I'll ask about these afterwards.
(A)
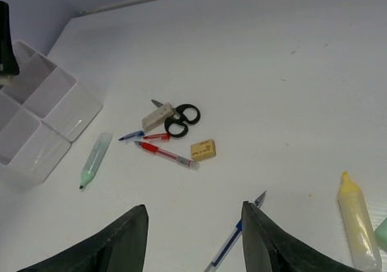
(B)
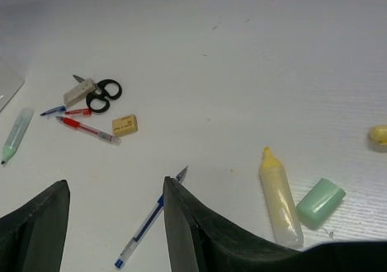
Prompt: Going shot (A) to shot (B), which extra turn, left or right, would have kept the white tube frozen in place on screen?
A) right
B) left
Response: B

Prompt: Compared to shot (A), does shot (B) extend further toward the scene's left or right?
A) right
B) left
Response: A

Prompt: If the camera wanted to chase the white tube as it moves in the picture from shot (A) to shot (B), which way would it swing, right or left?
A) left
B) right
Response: A

